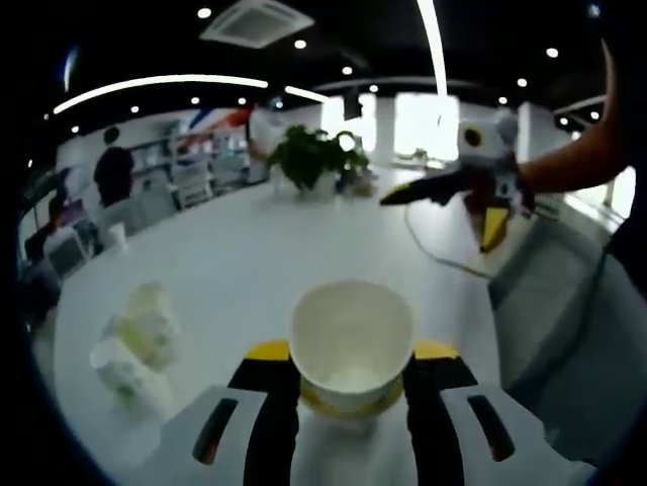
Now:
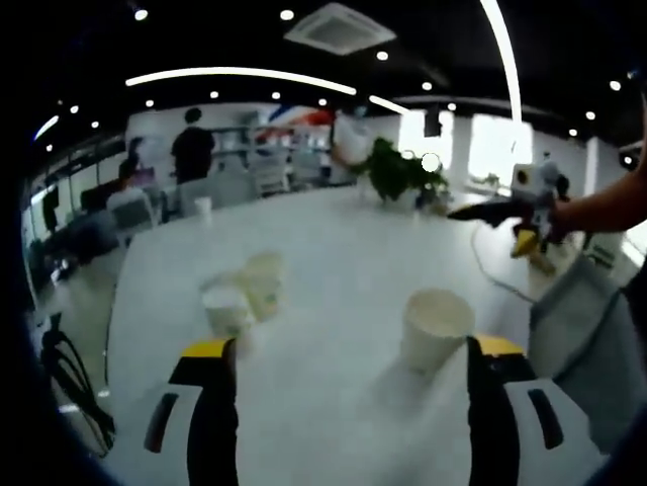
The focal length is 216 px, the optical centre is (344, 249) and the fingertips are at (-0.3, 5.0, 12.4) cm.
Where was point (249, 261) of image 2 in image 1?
[131, 299]
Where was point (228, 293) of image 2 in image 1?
[108, 347]
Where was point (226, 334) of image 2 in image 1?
[123, 396]
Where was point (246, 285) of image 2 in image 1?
[127, 331]
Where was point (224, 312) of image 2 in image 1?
[107, 372]
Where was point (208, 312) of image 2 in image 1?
[98, 373]
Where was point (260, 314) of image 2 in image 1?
[155, 361]
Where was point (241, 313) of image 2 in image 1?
[124, 370]
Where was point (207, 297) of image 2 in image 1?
[93, 355]
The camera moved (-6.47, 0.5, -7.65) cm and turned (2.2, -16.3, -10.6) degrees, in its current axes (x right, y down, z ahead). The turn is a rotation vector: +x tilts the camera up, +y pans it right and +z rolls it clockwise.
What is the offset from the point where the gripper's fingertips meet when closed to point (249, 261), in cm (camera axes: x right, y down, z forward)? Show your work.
In image 1: (131, 299)
Lens distortion: too large to triangulate
Depth by eye ≈ 29.9 cm
Right of the camera ≈ -14.2 cm
Down from the camera ≈ 1.9 cm
Offset = (right, down, depth) - fingertips = (-14.2, 1.9, 29.9) - (-0.3, 5.0, 12.4) = (-13.9, -3.1, 17.5) cm
Would closing now pinch that exact spot? no
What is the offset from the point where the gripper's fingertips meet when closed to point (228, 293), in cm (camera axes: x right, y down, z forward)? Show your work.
In image 1: (108, 347)
Lens distortion: too large to triangulate
Depth by eye ≈ 22.5 cm
Right of the camera ≈ -13.6 cm
Down from the camera ≈ 5.2 cm
Offset = (right, down, depth) - fingertips = (-13.6, 5.2, 22.5) - (-0.3, 5.0, 12.4) = (-13.3, 0.2, 10.1) cm
Would closing now pinch that exact spot? no
